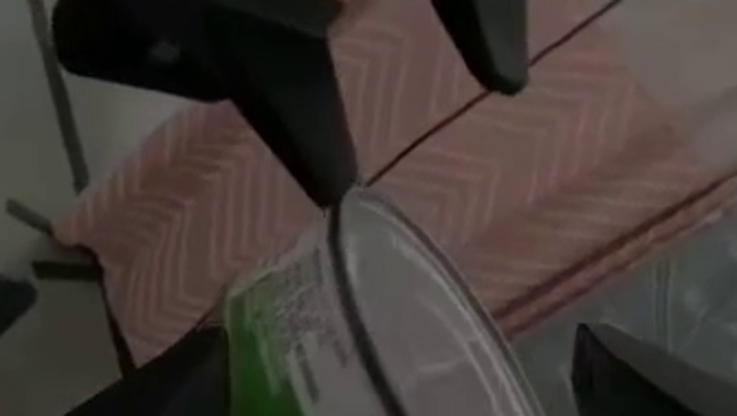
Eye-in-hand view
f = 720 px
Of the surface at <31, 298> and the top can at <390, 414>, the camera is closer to the top can at <390, 414>.
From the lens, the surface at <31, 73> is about 2.21 m away.
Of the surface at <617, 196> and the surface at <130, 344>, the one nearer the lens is the surface at <617, 196>.
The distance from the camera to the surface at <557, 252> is 1.53 m.
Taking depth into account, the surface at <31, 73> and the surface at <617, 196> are 1.78 m apart.
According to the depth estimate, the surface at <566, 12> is 1.43 m from the camera.
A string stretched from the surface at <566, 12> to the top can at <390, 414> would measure 1.44 m.
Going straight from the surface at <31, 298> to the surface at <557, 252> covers 1.19 m.
